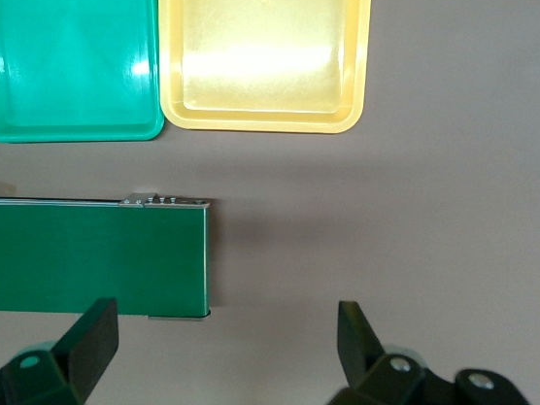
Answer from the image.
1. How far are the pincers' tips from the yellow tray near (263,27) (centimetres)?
~42.0cm
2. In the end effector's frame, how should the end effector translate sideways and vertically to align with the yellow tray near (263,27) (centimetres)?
Right: 2.4cm; up: 21.3cm
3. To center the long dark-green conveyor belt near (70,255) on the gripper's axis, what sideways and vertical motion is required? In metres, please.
Left: 0.228m; down: 0.085m
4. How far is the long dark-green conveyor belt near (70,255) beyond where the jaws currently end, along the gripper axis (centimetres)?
~31.7cm
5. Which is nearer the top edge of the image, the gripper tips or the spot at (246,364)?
The gripper tips
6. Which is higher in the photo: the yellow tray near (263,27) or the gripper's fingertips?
The yellow tray near (263,27)
